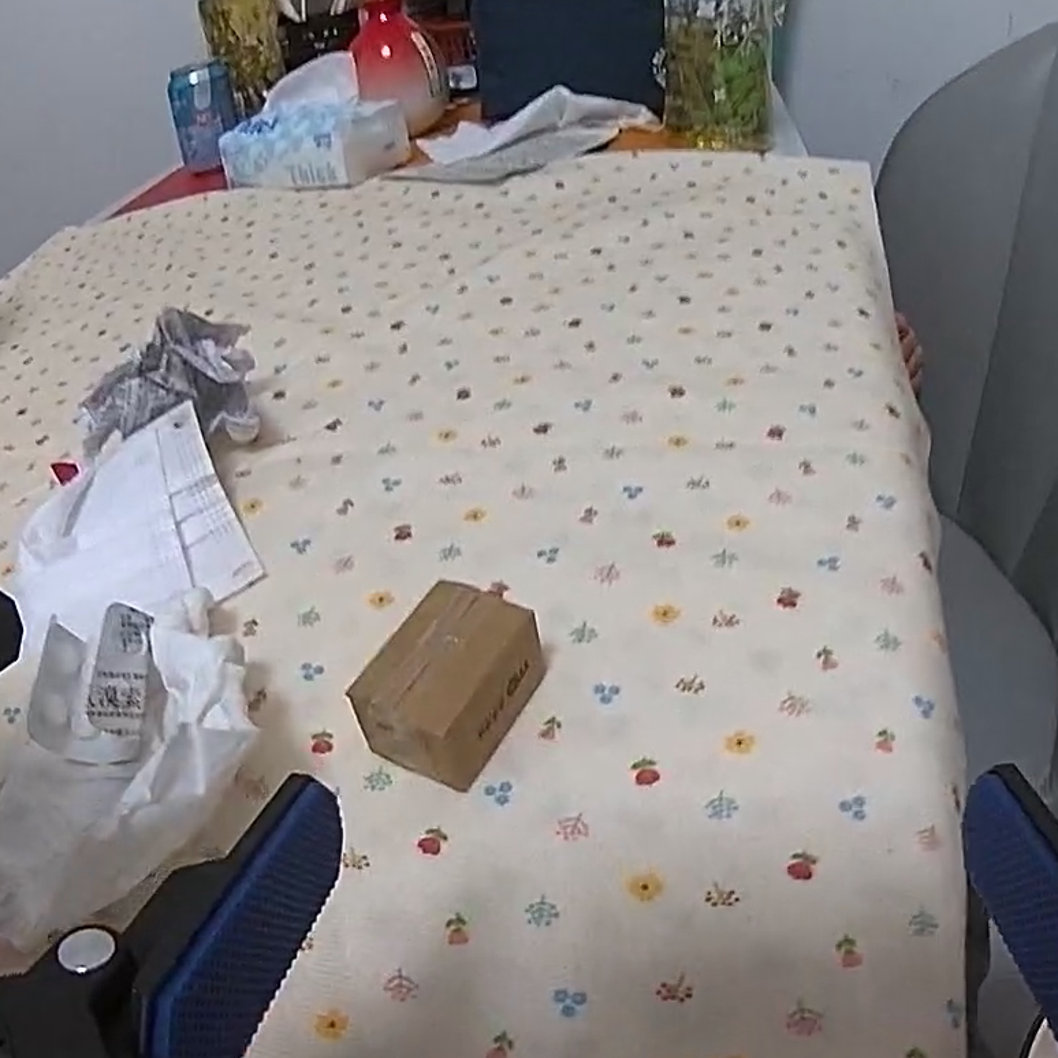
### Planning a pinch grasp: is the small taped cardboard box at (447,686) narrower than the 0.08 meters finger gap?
Yes

